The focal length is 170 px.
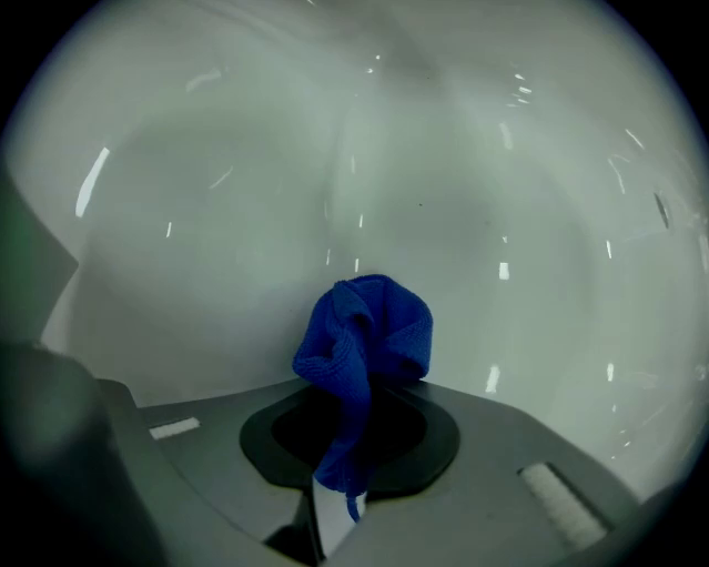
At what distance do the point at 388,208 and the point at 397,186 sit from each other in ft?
0.06

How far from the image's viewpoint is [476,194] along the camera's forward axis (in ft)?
0.32

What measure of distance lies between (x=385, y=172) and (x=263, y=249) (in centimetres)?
10.6

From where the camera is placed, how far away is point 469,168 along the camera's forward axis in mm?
100

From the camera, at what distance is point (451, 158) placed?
10.3cm

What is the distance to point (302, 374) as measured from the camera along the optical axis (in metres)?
0.07

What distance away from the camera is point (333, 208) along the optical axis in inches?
4.43

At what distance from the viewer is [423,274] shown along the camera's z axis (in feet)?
0.34

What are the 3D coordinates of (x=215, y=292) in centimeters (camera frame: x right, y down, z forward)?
(-10.5, 0.7, 10.5)

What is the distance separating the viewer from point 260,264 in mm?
109

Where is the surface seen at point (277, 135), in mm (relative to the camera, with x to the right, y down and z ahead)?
(-64, -124, 106)

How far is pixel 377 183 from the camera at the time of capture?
0.365 feet

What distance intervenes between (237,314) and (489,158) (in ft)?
0.77

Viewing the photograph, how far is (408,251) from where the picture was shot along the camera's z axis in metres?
0.11

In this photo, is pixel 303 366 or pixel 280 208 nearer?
pixel 303 366

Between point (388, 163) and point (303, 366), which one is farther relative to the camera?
point (388, 163)

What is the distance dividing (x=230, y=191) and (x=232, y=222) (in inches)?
1.05

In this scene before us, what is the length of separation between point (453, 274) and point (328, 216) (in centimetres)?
9.3

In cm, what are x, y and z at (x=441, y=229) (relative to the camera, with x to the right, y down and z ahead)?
(5.9, -3.7, 10.3)

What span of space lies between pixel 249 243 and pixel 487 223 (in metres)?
0.17

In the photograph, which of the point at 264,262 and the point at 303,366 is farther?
the point at 264,262
